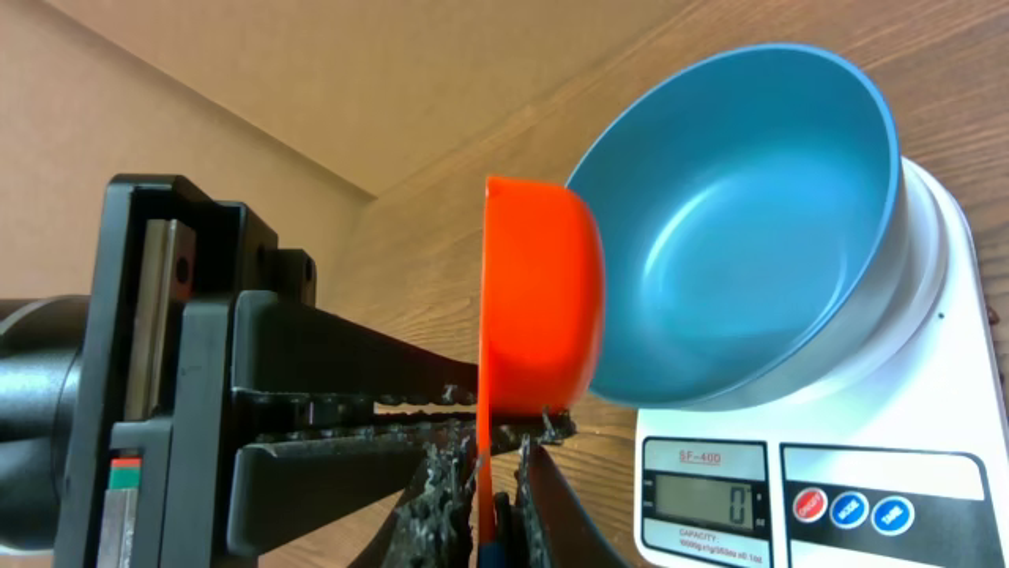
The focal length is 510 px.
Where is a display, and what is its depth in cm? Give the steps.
Location: (691, 497)
Edge pixels: (656, 495), (751, 507)
Apparent size = √((751 - 656)² + (507 - 495)²) = 96 px
Real size ≈ 4.8 cm
Distance from the camera = focal length × real size / apparent size = 510 × 4.8 / 96 = 25.5 cm
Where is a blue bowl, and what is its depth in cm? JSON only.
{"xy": [737, 179], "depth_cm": 27.4}
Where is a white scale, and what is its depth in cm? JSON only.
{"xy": [848, 474], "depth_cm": 20.6}
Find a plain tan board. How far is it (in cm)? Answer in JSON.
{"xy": [376, 79], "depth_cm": 64.2}
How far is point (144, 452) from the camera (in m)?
0.093
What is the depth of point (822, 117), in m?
0.219
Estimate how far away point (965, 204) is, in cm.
23.0
